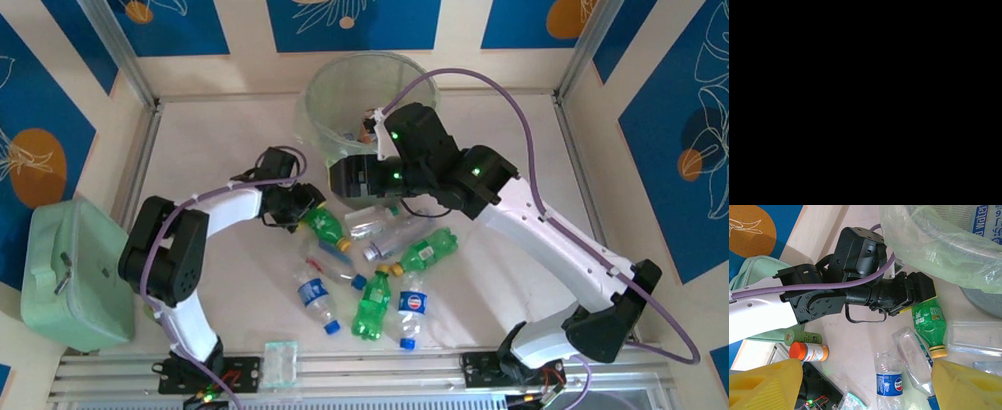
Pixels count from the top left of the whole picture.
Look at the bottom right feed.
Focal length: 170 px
(1) How far away does the point at <783, 248> sit from the point where this was shot? I need it in metres.
Solution: About 0.599 m.
(2) Looking at this photo, is the orange-capped bottle at <808, 352> or the point at <825, 264> farther from where the picture was taken?
Solution: Farther: the orange-capped bottle at <808, 352>
(3) Estimate the distance between the camera and the point at <940, 358>. I need it in metres.
Solution: Maybe 0.346 m.
